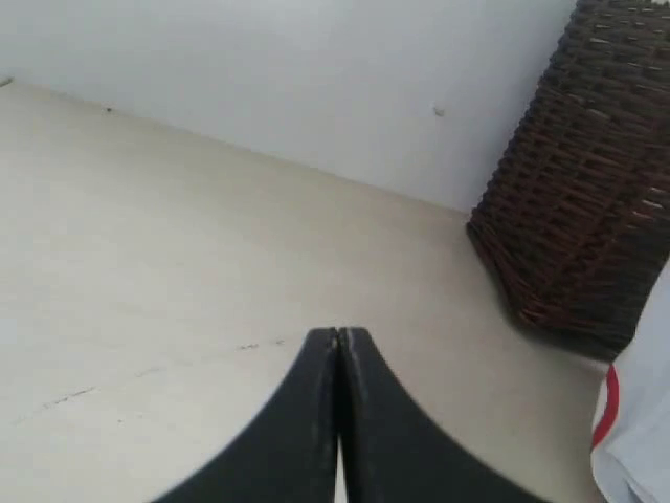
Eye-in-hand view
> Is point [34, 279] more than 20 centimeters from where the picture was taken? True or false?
true
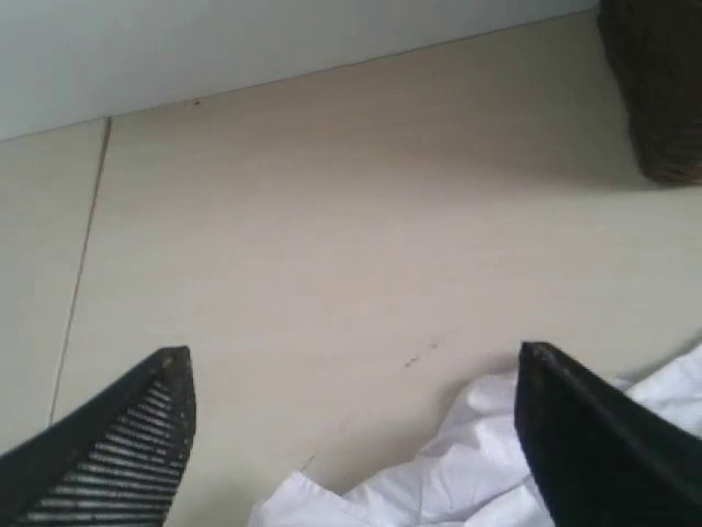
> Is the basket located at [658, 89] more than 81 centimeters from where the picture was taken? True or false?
false
